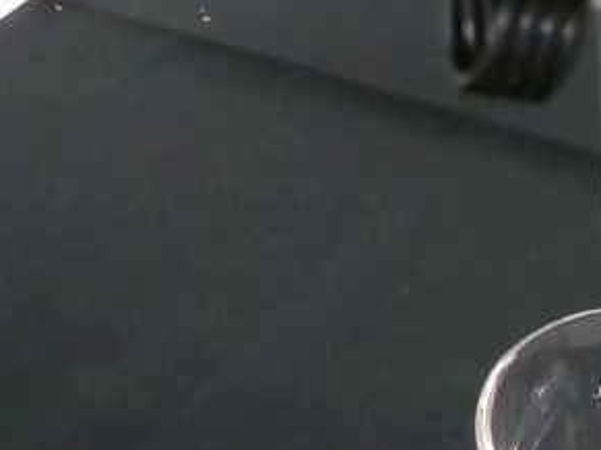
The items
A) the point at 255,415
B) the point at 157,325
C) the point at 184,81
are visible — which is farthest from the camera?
the point at 184,81

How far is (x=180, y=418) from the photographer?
41.3cm

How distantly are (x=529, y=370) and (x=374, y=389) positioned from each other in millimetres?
130

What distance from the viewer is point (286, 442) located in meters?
0.397

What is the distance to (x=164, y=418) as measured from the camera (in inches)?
16.29

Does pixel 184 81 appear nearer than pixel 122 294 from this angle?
No

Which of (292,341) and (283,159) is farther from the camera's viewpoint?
(283,159)

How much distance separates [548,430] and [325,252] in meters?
0.182

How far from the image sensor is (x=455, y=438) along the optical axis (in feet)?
1.270

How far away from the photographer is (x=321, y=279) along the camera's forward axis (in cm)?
45.3

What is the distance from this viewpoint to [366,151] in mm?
508

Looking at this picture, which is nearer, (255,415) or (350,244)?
(255,415)

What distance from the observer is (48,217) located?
1.654 ft

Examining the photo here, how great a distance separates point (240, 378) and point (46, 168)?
154 millimetres

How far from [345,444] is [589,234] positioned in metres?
0.125

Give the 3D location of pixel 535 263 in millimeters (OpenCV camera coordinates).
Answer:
(83, 13, 442)

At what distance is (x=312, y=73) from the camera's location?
556 mm

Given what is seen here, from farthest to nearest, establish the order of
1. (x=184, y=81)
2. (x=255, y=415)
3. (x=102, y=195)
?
(x=184, y=81) > (x=102, y=195) > (x=255, y=415)

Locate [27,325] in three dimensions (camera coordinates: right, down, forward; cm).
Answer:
(-9.6, 3.6, 45.9)

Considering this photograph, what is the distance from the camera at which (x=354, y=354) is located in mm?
422

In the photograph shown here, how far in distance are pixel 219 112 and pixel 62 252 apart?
0.321 feet

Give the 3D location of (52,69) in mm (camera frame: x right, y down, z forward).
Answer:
(-110, -70, 588)

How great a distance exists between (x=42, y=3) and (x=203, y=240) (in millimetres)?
213
